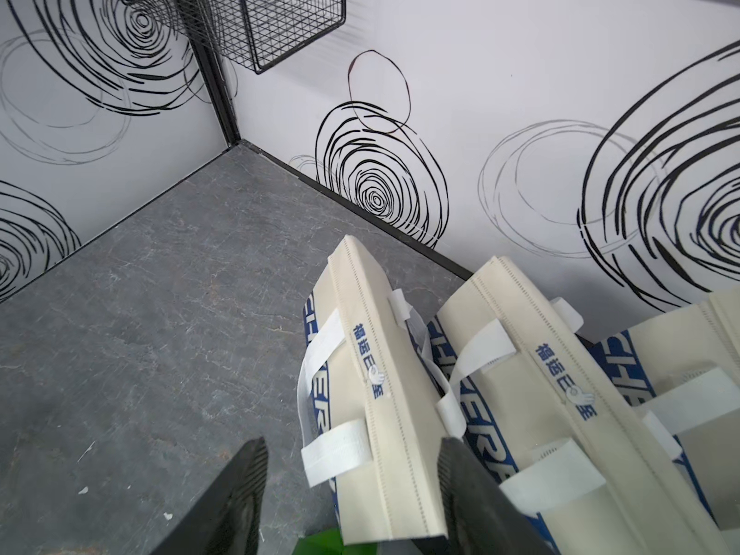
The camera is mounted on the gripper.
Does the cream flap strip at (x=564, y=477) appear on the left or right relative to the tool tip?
right

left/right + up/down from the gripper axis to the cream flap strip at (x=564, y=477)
right by 13.6 centimetres / down by 11.1 centimetres

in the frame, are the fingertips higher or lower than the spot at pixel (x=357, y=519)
higher

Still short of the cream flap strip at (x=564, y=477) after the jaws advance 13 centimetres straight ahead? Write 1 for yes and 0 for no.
0

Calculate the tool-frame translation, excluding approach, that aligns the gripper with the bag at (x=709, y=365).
right by 27.4 centimetres / down by 7.7 centimetres

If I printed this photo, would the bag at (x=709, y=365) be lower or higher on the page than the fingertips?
higher

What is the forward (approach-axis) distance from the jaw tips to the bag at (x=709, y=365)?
around 12.6 centimetres

